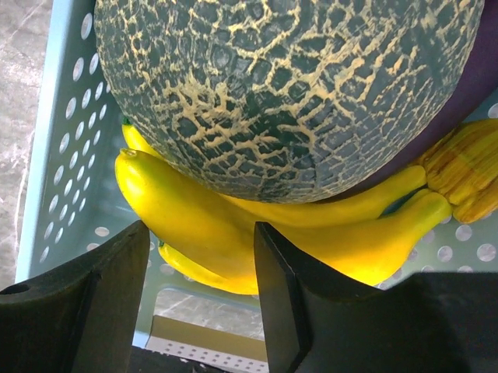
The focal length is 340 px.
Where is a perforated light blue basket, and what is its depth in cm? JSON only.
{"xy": [77, 213], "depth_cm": 17.7}
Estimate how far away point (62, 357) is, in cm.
6.5
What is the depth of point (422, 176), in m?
0.180
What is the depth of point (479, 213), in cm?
15.7
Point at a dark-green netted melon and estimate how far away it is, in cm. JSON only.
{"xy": [278, 92], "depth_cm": 7.1}
